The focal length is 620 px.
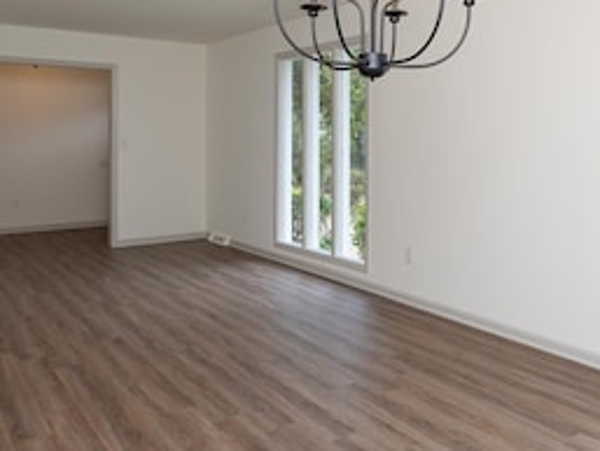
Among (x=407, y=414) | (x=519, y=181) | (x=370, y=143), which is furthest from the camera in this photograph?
(x=370, y=143)

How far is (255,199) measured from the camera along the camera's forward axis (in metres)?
7.19

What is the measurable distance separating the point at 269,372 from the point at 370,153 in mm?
2248

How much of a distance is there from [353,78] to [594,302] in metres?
2.97

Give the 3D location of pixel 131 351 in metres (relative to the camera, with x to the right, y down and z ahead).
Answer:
(-1.01, 0.74, 4.19)

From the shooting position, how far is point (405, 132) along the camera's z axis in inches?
193

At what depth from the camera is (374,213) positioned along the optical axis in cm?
532

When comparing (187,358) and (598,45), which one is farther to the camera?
(187,358)

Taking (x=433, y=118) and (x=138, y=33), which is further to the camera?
(x=138, y=33)

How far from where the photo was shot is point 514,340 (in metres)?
4.09

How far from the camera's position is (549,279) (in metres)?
3.82

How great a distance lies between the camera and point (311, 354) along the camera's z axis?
404 cm

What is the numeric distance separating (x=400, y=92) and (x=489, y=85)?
925 mm

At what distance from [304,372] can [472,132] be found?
198 centimetres

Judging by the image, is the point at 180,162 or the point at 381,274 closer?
the point at 381,274

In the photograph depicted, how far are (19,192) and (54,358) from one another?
5.80m

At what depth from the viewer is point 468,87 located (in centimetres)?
427

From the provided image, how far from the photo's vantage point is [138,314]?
501 centimetres

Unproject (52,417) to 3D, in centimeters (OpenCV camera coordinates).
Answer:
(-115, 88, 332)

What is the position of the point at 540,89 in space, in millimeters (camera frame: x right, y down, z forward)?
(1542, -867, 3731)

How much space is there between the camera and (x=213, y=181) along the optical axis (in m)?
8.12

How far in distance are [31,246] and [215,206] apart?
2.21m

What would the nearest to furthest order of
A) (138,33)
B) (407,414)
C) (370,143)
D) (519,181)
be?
(407,414)
(519,181)
(370,143)
(138,33)
